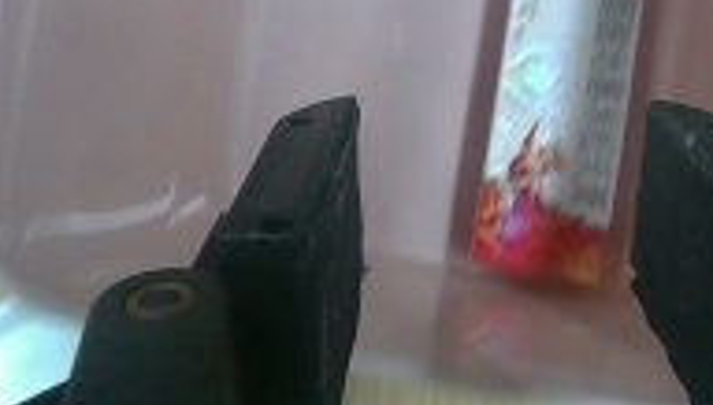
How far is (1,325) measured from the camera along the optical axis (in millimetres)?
306

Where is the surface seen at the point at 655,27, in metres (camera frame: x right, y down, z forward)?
(0.098, -0.057, 0.253)

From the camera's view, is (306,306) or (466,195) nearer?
(306,306)

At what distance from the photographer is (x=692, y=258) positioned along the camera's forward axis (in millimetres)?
86

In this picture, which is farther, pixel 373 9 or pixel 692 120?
pixel 373 9

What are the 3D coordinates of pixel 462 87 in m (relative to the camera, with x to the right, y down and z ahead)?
(0.036, -0.039, 0.270)

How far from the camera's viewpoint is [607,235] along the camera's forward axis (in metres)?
0.256

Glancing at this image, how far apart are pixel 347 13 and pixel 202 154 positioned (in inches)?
2.69

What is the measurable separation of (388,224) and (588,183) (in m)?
0.069

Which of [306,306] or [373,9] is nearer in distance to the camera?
[306,306]

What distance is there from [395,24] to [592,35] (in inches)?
2.61

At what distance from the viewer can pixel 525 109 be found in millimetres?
254

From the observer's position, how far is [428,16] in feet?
0.887

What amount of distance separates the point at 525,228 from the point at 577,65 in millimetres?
55

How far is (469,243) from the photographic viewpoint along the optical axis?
0.892 feet

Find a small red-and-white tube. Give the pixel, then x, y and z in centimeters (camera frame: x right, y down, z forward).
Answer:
(570, 50), at (6.9, -4.9, 25.3)

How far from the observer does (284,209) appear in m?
0.080

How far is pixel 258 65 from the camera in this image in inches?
11.12
